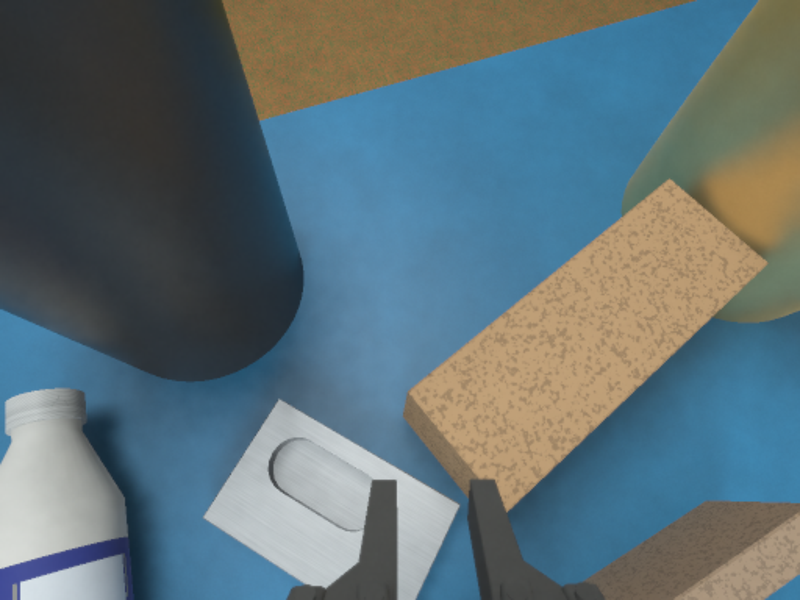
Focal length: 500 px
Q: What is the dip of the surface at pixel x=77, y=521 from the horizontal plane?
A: 49°
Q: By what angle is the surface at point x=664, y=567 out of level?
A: 90°
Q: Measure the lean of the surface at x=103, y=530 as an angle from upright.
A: 19°
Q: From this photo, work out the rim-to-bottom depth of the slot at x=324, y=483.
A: 1.1 cm
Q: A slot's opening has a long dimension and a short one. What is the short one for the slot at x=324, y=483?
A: 2.6 cm
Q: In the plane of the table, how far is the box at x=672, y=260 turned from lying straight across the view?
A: 39°
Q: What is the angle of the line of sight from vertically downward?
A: 21°
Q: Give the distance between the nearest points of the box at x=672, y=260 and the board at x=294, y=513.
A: 0.6 cm
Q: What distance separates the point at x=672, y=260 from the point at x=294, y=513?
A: 20.3 cm
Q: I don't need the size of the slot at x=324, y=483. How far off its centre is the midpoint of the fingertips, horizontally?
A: 4.3 cm
